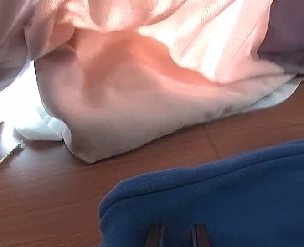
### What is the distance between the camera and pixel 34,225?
24.9 centimeters.

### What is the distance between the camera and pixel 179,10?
28.7 centimeters.

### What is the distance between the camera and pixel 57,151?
32.4 centimeters.

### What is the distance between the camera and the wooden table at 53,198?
27.4 centimeters.

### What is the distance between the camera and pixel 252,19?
32.1 centimeters.

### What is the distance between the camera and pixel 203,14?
28.4 centimeters.

